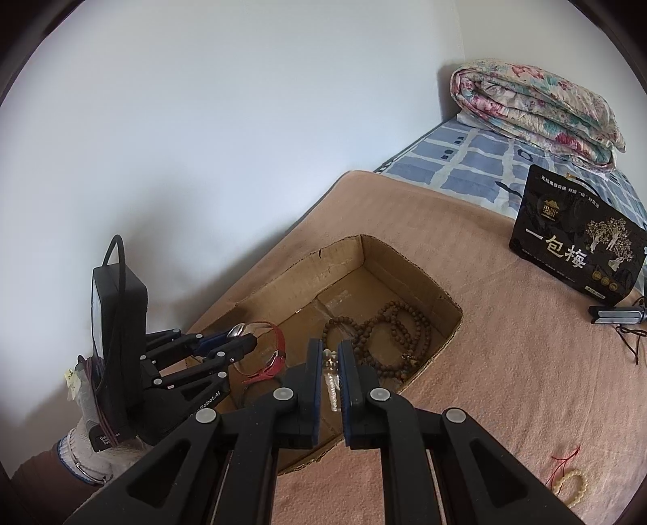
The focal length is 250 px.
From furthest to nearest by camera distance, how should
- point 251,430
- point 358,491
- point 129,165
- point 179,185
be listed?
point 179,185, point 129,165, point 358,491, point 251,430

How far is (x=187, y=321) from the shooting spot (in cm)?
35.6

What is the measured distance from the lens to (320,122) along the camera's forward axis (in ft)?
1.275

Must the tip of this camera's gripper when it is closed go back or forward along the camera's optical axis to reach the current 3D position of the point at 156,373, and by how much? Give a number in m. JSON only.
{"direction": "forward", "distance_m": 0.021}

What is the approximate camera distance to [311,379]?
8.6cm

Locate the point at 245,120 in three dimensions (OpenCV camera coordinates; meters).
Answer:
(-0.114, -0.228, 0.289)

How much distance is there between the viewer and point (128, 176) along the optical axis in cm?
20.5

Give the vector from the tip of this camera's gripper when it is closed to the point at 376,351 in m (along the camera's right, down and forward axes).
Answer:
(0.055, 0.042, 0.134)

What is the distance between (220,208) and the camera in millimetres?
329

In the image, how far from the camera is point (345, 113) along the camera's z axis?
42.1 cm

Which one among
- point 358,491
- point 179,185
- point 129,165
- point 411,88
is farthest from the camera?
point 411,88

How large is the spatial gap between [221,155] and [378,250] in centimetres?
24.9

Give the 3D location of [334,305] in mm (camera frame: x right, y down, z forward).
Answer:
(11, 32, 311)

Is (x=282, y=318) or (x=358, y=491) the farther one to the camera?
(x=282, y=318)

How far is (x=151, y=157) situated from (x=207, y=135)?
8.1 cm

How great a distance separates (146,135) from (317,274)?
283mm

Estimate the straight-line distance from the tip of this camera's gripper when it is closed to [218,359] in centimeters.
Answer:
11.1

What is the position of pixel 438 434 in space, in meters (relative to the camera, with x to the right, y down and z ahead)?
(0.034, 0.047, 0.059)

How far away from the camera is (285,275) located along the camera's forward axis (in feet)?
0.940

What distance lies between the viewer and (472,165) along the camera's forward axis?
513mm

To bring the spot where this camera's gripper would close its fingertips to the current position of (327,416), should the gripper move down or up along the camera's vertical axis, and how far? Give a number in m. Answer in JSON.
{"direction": "down", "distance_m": 0.103}

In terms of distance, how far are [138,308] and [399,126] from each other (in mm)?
719

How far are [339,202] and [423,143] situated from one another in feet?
1.450

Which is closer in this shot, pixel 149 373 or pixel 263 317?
pixel 149 373

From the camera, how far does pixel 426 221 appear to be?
1.262 ft

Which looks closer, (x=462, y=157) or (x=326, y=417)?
(x=326, y=417)

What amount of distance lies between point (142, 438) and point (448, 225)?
0.463 metres
